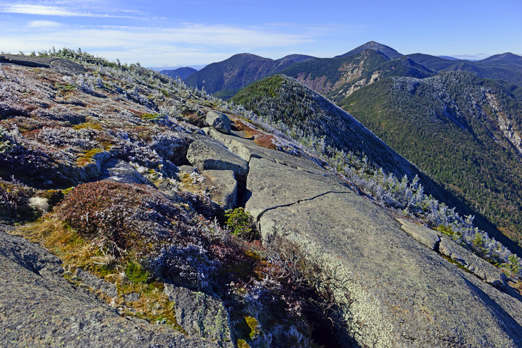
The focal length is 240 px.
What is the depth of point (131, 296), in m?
5.598
